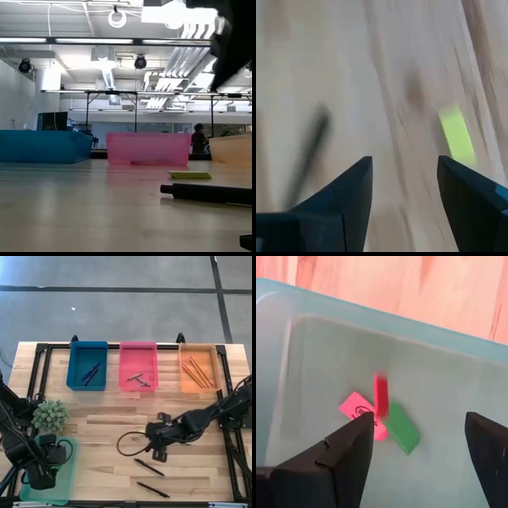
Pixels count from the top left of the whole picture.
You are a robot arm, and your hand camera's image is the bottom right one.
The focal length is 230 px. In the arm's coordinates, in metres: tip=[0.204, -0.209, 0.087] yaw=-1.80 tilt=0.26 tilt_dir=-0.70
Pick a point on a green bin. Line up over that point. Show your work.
Green bin: pixel (261, 347)
Where the gripper would land: (400, 391)
Gap right in the image ≈ -0.115 m
Gap up in the image ≈ 0.040 m
Image right, in the arm's axes = (cos(yaw), sin(yaw)) = (cos(-1.80), sin(-1.80)) = (-0.227, -0.974)
Image up, in the arm's axes = (-sin(yaw), cos(yaw)) = (0.974, -0.227)
Move = gap right × image right + gap up × image up = -0.115 × (-0.227, -0.974) + 0.040 × (0.974, -0.227) = (0.065, 0.103) m
Target = tip + move = (0.204, -0.209) + (0.065, 0.103) = (0.269, -0.106) m
Distance to move = √(0.065² + 0.103²) = 0.122 m
Already lined up (within 0.02 m)? 0.122 ≥ 0.02, so no
